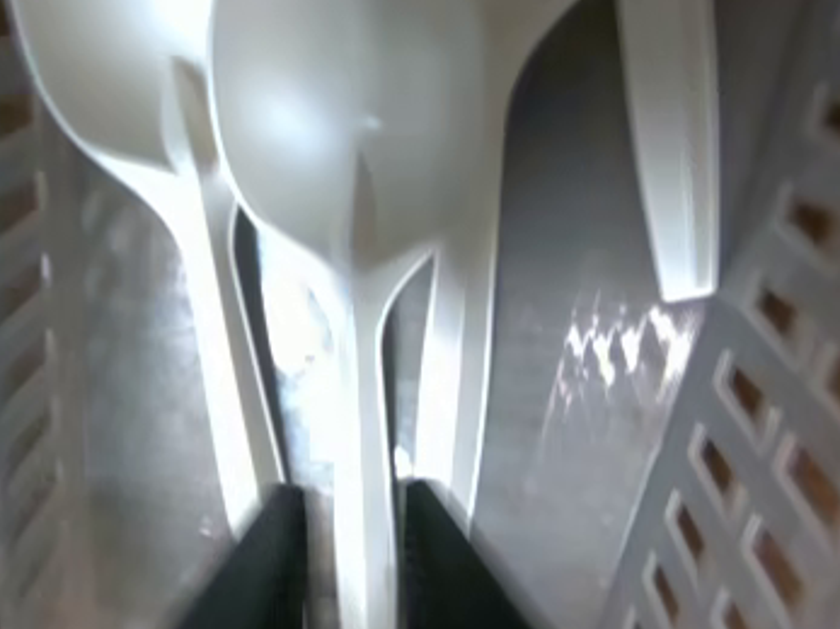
Question: Please check if the fingers are aligned to the white plastic spoon near x=344, y=76 within 30 millimetres.
Answer: no

Question: how far do I still have to push forward to be even with the white plastic spoon near x=344, y=76
Measure in mm.
Answer: 23 millimetres

